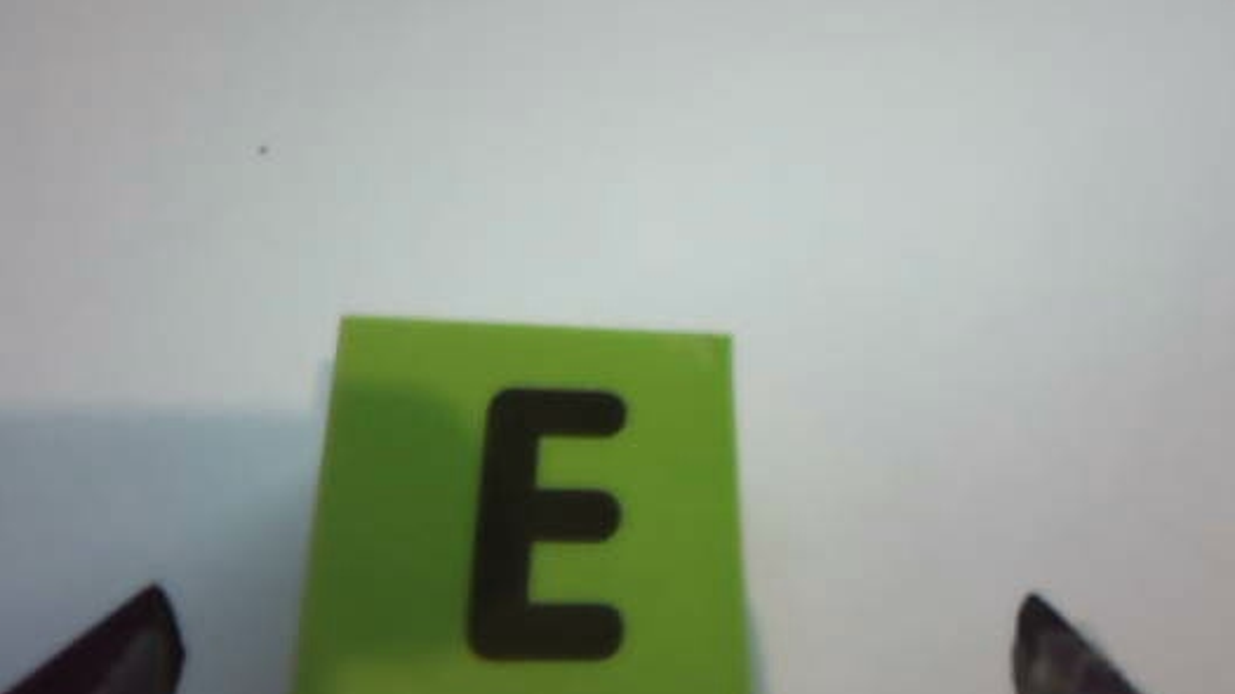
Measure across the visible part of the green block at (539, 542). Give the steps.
Actual span ≈ 4.8 cm
Endpoints: (314, 542), (737, 542)
Span in pixels = 737 − 314 = 423 px
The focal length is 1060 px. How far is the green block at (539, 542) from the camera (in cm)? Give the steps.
Depth = focal length × actual span ÷ span in pixels = 1060 × 4.8 ÷ 423 = 12.0 cm
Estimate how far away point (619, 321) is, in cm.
19.1
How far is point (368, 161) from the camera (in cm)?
19.8
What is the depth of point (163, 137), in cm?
19.2
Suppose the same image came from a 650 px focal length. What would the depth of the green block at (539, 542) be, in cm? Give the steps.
Depth = focal length × actual span ÷ span in pixels = 650 × 4.8 ÷ 423 = 7.4 cm
